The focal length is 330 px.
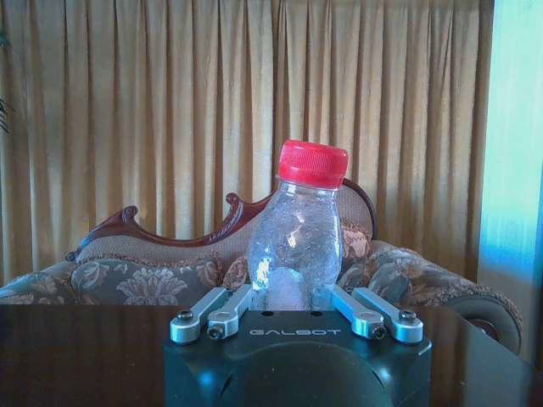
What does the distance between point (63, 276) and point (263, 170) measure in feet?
4.42

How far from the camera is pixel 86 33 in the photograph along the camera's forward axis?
2.24 m

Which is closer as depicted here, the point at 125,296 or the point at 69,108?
the point at 125,296

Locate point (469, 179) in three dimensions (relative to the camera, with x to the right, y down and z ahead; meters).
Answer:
(1.496, -0.194, 2.446)

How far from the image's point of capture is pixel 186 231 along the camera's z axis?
2.37 m

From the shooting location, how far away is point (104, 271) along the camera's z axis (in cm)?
154.9

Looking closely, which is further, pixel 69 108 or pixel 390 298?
pixel 69 108

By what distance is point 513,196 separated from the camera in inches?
70.70

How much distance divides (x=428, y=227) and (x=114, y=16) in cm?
268.4

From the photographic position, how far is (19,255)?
2329 millimetres

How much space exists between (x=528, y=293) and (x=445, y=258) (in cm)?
83.4

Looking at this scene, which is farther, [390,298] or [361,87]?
[361,87]

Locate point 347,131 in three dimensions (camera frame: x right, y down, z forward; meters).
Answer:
(0.580, -0.543, 2.419)

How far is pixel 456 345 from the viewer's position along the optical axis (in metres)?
0.53

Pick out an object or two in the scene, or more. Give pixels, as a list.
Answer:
- bottle [299,233]

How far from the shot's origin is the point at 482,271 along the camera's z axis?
2.06 meters

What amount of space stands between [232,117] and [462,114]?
1693 millimetres

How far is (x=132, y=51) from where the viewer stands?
226.7 cm
